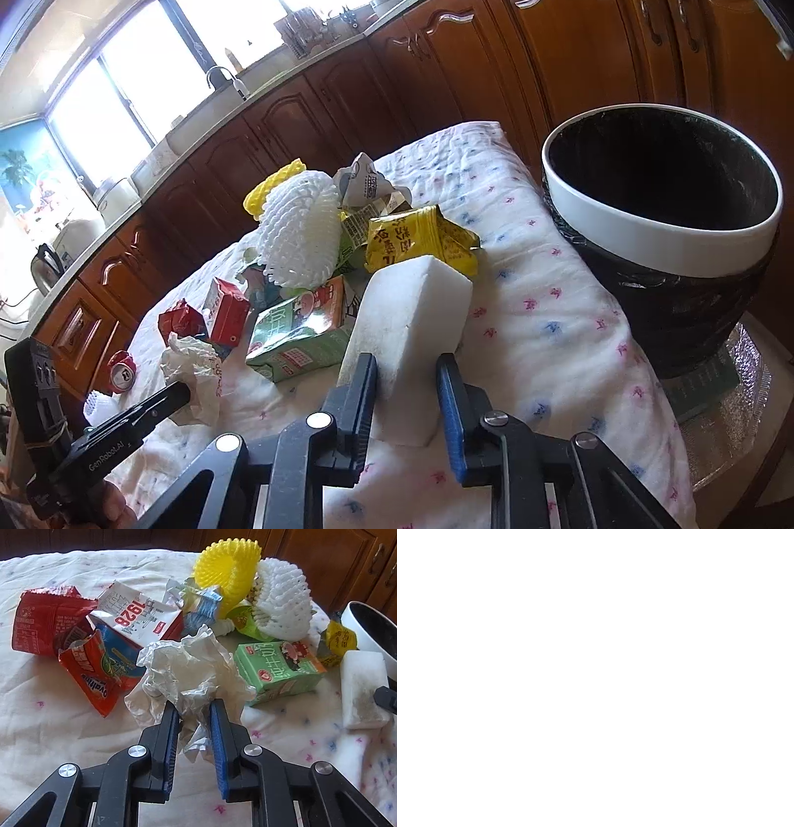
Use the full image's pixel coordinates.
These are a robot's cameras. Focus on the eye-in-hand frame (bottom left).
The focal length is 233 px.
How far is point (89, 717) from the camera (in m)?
0.160
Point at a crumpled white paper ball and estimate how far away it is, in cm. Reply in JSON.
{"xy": [187, 672], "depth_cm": 11.0}
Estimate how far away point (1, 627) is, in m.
0.199
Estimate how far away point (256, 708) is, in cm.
19.7
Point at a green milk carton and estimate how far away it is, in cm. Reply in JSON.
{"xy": [277, 670], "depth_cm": 19.8}
